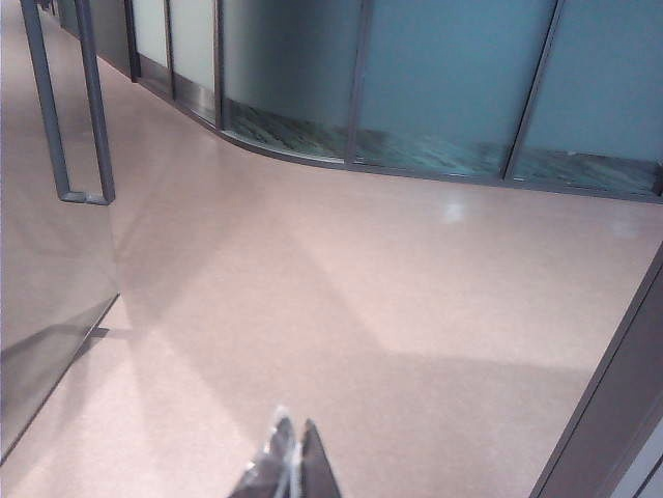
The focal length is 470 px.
[request] How far does the point at x=115, y=77 lie from the point of view of this shot?
Options: 3.75 m | 6.37 m
[reply] 3.75 m
[request] What's the 3D distance the point at x=539, y=426 to the pinkish corridor floor seen at x=394, y=280?
Options: 1.07 m | 2.52 m | 0.70 m | 1.64 m
[reply] 0.70 m
[request] In terms of distance to the camera, which is greater: the point at x=16, y=471 or the pinkish corridor floor seen at x=394, y=280?
Options: the point at x=16, y=471 | the pinkish corridor floor seen at x=394, y=280
[reply] the pinkish corridor floor seen at x=394, y=280
[request] How far is the point at x=278, y=59 from me, looking through this camera?
Options: 2.52 m | 0.57 m | 1.20 m | 0.27 m
[reply] 2.52 m
[request] In this picture, how far from the camera is the point at x=165, y=284?
Options: 1.56 m | 0.85 m | 5.22 m | 2.85 m
[reply] 1.56 m
[request] Is the point at x=574, y=222 at a shallower depth than the point at x=539, y=426?
Options: Yes | No
[reply] No
[request] what's the real distance the point at x=278, y=59 to the point at x=115, y=77
Options: 1.93 m | 0.55 m | 1.03 m | 3.63 m
[reply] 1.93 m
[request] How far away from the viewer does the point at x=509, y=137 sit?
Options: 10.91 m | 2.66 m | 5.38 m
[reply] 2.66 m
